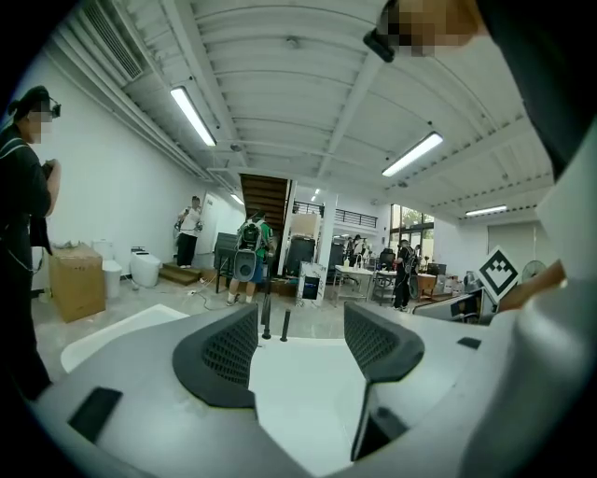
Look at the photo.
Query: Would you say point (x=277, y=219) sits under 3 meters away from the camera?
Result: No
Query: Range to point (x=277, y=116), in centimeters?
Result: 167.7 centimeters
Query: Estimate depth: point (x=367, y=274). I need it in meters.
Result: 2.627 meters
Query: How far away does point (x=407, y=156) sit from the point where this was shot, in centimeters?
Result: 156.0 centimeters
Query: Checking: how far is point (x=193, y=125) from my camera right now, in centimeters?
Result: 138.7 centimeters
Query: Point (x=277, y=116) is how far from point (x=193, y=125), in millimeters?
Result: 1227 millimeters
